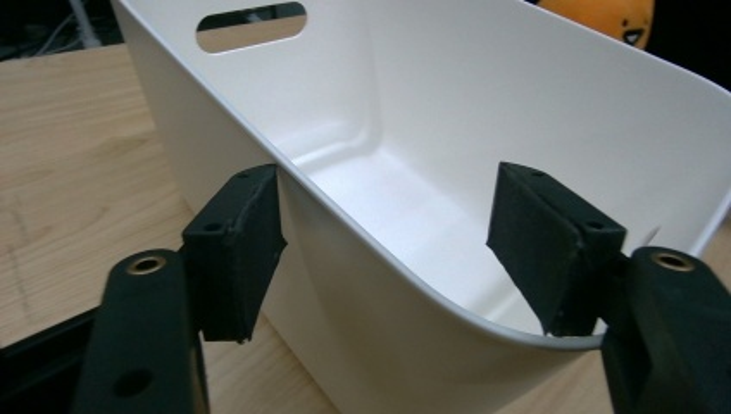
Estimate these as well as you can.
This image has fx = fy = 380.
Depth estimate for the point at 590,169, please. 8.8 inches
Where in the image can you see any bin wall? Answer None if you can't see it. 361,328
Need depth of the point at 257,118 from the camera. 11.1 inches
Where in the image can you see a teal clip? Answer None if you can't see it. None
